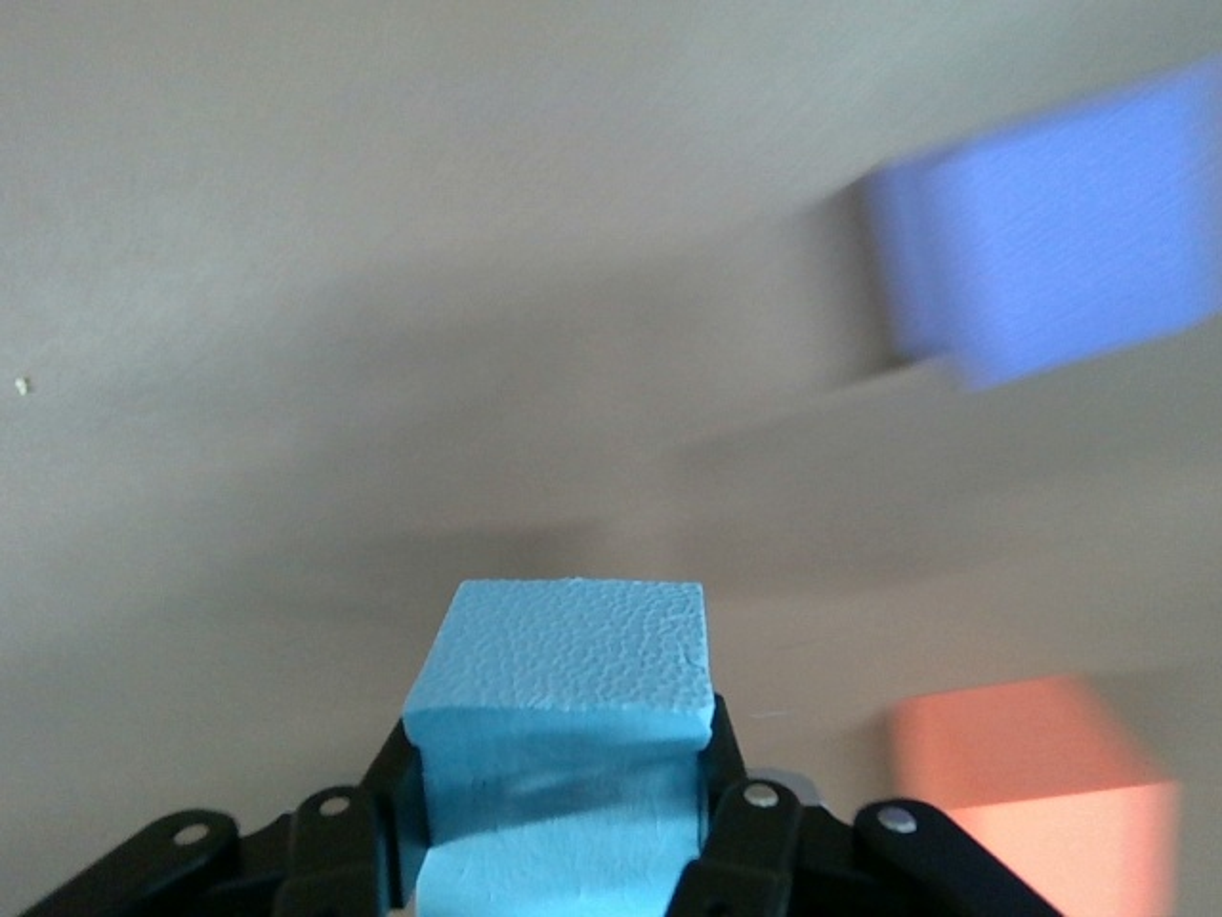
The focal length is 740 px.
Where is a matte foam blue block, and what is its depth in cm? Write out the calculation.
Position in the image: (1051, 243)
Opposite edges: (1032, 122), (1108, 353)
Size in the image = sqrt((1108 - 1032)**2 + (353 - 122)**2) = 243 px
True size ~ 6.2 cm
Distance from the camera = focal length * true size / size in the image = 740 * 6.2 / 243 = 18.9 cm
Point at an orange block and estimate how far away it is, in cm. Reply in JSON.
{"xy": [1028, 763], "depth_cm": 26.4}
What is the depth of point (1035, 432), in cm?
26.0
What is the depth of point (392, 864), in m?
0.120
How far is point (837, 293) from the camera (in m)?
0.244
